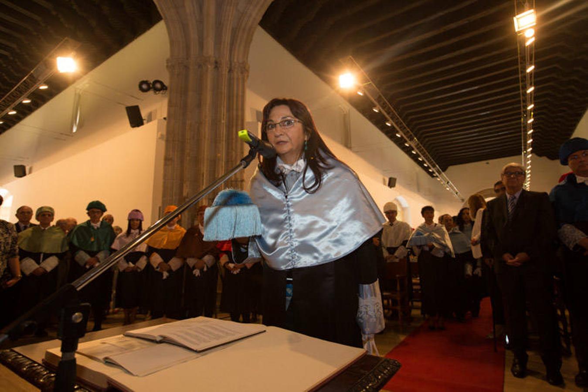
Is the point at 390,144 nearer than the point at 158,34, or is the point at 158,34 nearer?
the point at 158,34

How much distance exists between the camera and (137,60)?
804 cm

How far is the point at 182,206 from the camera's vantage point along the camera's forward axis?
36.7 inches

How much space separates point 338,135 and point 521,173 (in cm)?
740

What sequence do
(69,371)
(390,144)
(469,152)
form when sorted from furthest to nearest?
(469,152), (390,144), (69,371)

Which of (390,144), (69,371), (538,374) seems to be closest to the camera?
(69,371)

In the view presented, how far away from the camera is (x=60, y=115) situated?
9.61 meters

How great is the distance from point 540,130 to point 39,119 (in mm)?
18662

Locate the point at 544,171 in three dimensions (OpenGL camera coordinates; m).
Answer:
(12.51, 1.23, -16.64)

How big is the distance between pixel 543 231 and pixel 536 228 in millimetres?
69

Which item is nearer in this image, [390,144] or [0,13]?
[0,13]

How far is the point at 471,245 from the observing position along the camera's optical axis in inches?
189

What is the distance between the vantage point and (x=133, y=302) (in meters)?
4.66

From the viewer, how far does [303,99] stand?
337 inches

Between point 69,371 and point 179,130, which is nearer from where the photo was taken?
point 69,371

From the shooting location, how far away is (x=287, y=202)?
1.39 metres

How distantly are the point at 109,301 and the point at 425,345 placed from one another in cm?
410

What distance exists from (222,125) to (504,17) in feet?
21.4

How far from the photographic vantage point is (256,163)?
653 centimetres

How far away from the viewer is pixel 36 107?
10992 millimetres

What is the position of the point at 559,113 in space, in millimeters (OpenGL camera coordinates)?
(9580, 2965, -12031)

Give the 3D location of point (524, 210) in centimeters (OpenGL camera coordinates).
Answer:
(190, -12, -275)

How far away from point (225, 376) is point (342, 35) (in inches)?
340
